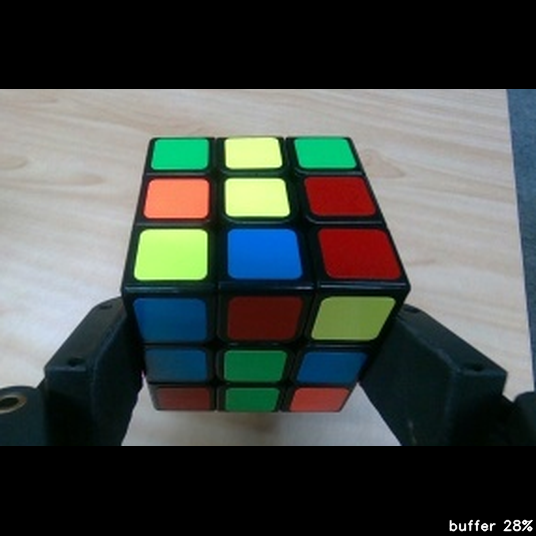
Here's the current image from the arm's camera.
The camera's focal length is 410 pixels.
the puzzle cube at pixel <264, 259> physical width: 5.0cm
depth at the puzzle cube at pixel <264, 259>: 7.3cm
